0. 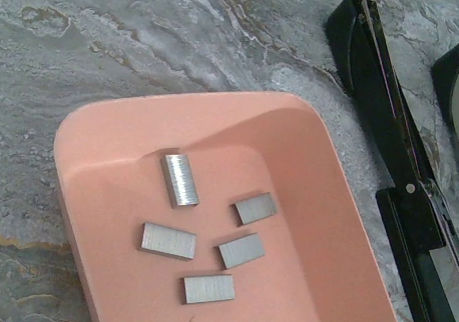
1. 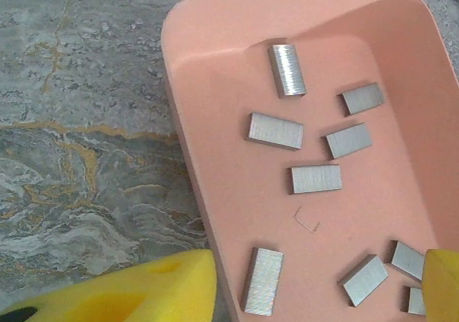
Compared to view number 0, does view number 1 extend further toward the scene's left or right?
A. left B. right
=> A.
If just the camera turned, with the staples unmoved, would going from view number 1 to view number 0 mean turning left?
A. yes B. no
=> B.
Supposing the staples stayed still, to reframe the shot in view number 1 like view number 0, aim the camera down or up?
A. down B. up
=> B.
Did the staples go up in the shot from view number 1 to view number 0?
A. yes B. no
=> B.
